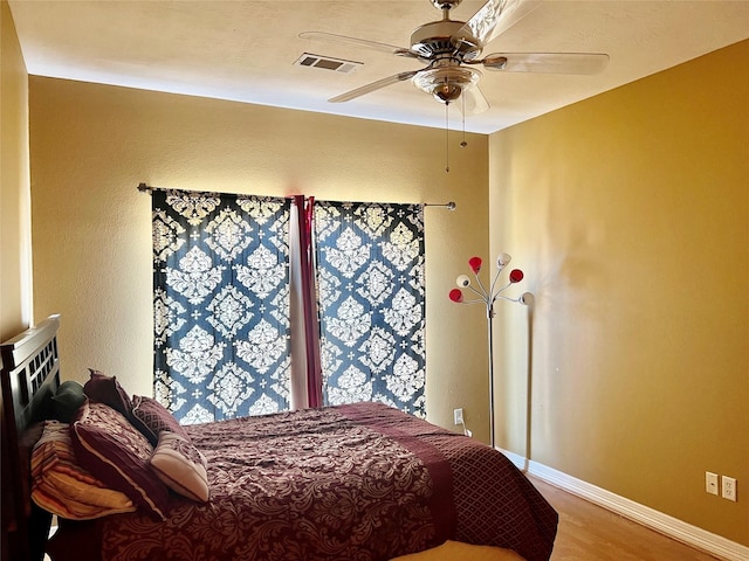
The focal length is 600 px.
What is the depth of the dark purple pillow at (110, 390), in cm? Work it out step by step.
Edges: (84, 384), (132, 408)
Physical span ≈ 22.3 cm
Span in pixels = sqrt((132 - 84)^2 + (408 - 384)^2) = 54 px
Distance = focal length * physical span / span in pixels = 600 * 22.3 / 54 = 247.8 cm
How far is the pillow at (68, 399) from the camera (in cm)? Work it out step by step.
Edges: (78, 383), (56, 420)
Physical span ≈ 17.0 cm
Span in pixels = sqrt((78 - 56)^2 + (420 - 383)^2) = 43 px
Distance = focal length * physical span / span in pixels = 600 * 17.0 / 43 = 237.2 cm
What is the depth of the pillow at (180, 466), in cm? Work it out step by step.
Edges: (161, 431), (207, 501)
Physical span ≈ 29.7 cm
Span in pixels = sqrt((207 - 161)^2 + (501 - 431)^2) = 84 px
Distance = focal length * physical span / span in pixels = 600 * 29.7 / 84 = 212.1 cm
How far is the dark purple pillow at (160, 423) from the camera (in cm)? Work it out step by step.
Edges: (132, 395), (189, 441)
Physical span ≈ 31.4 cm
Span in pixels = sqrt((189 - 132)^2 + (441 - 395)^2) = 73 px
Distance = focal length * physical span / span in pixels = 600 * 31.4 / 73 = 258.1 cm
